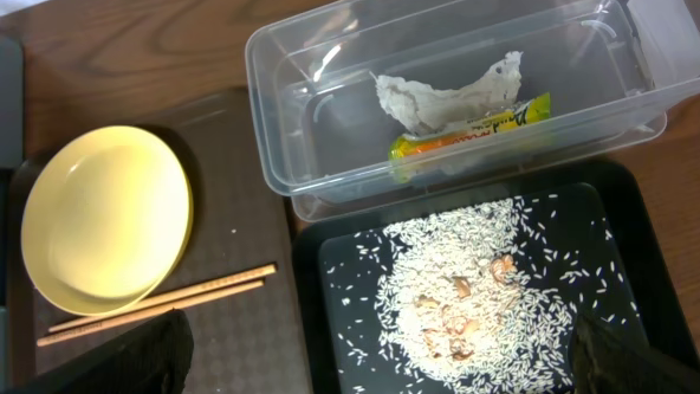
fingertip-to-orange-and-green snack wrapper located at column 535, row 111 lateral offset (centimeters; count left as positive): -13.0
the black tray located at column 597, row 179 left or right of hand: right
the white tissue left-right relation to gripper: right
the orange-and-green snack wrapper distance to camera (centimeters): 31.4
fingertips to the black tray located at column 597, row 179 along approach axis (centimeters): 22.6
the white tissue camera range (centimeters): 33.2
